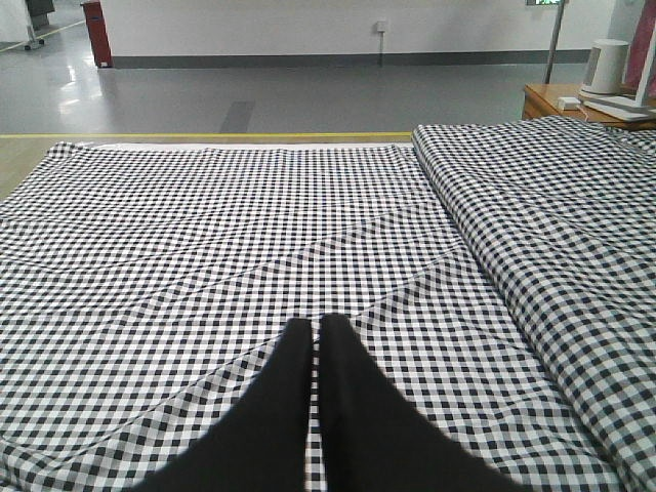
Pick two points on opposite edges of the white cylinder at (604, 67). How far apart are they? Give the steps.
Physical size ≈ 18.5 cm
Endpoints: (599, 93), (611, 39)
Size in the image = √((611 − 599)² + (93 − 39)²) = 55 px
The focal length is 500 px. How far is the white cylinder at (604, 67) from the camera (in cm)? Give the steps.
Distance from the camera = focal length × physical size / size in the image = 500 × 18.5 / 55 = 168.2 cm
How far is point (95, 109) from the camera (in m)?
3.653
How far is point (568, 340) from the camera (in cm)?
65.4
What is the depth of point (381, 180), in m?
1.250
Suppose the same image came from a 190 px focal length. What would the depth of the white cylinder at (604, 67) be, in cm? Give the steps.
Distance from the camera = focal length × physical size / size in the image = 190 × 18.5 / 55 = 63.9 cm
